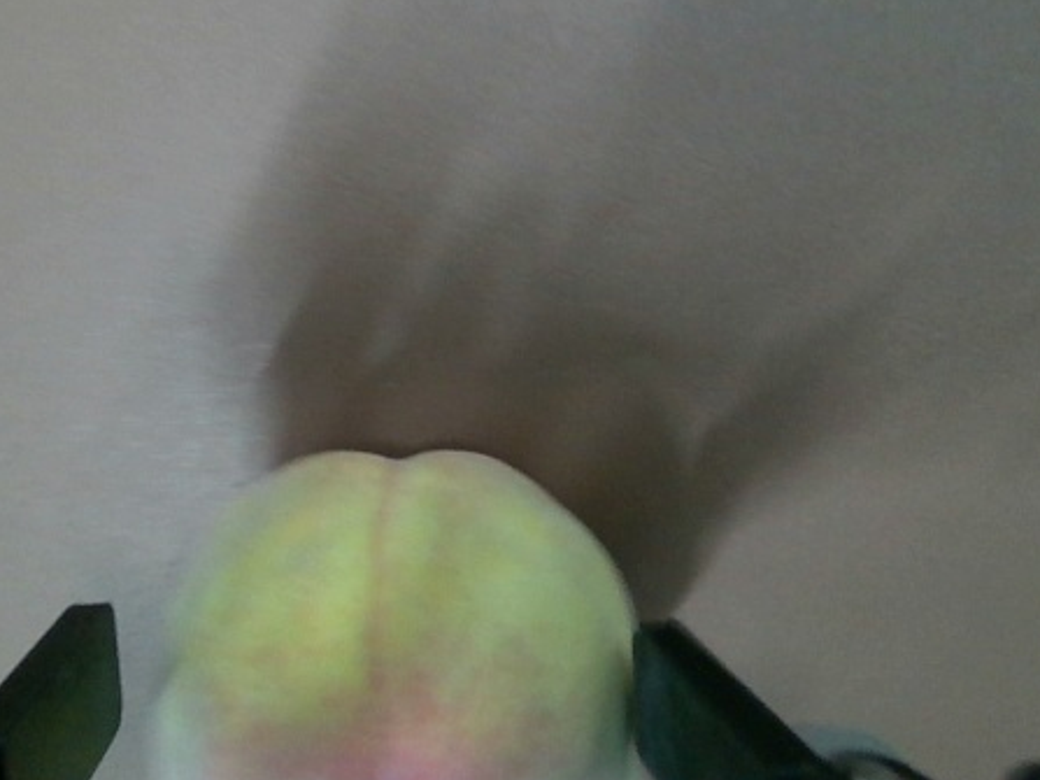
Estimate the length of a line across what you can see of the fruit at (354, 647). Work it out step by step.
Actual size ≈ 7.0 cm
Edge pixels: (175, 647), (629, 647)
Size in the image = 629 - 175 = 454 px
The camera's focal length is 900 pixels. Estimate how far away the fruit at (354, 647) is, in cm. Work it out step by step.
Distance = focal length × actual size / size in the image = 900 × 7.0 / 454 = 13.9 cm
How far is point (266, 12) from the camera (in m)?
0.151
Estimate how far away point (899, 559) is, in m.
0.165
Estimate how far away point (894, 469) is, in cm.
16.1
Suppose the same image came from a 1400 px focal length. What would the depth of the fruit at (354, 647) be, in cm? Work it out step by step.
Distance = focal length × actual size / size in the image = 1400 × 7.0 / 454 = 21.6 cm
